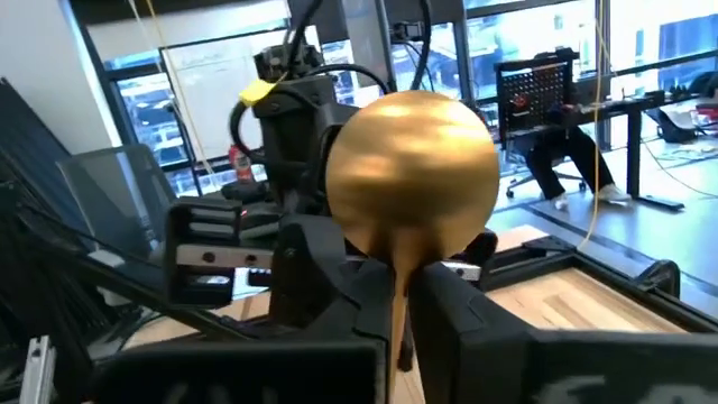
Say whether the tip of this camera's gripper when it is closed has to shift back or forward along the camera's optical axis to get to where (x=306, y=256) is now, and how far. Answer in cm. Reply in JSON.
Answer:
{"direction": "forward", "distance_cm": 6.4}

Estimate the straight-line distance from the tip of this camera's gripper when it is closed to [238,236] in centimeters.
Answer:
11.5

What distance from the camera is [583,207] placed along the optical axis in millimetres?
2794

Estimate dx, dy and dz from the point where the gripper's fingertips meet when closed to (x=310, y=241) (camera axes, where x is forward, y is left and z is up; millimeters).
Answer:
(65, 37, 0)

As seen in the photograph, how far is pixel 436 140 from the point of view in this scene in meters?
0.083

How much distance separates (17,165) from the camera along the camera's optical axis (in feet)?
7.113

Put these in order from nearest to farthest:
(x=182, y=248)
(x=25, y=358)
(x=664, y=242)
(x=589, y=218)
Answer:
(x=182, y=248) → (x=25, y=358) → (x=664, y=242) → (x=589, y=218)

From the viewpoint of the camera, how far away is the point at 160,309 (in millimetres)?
457

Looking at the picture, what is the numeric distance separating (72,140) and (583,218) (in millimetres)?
3868

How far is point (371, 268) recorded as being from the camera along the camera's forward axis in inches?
3.49

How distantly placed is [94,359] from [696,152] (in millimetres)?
4502

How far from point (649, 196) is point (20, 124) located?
174.72 inches

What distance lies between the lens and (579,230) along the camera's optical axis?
7.990 ft

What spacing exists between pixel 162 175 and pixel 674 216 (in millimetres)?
3283

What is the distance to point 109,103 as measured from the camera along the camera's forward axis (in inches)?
112.89

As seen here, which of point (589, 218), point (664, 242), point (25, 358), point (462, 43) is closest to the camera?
point (25, 358)

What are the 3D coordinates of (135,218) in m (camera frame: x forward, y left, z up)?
(2.001, 1.277, -0.090)

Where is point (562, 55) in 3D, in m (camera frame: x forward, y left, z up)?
(2.009, -1.098, 0.816)

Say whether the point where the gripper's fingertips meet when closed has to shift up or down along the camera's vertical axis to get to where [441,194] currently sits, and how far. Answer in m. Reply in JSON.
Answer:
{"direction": "up", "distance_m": 0.020}

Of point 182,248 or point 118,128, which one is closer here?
point 182,248

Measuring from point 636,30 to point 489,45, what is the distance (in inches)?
58.23

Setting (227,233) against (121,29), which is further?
(121,29)

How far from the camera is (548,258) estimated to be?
57.8 cm

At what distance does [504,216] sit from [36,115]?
3.610m

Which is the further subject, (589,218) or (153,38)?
(153,38)

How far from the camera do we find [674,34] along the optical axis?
351.3cm

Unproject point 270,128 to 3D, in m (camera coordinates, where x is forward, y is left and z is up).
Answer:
(0.256, 0.067, 0.052)
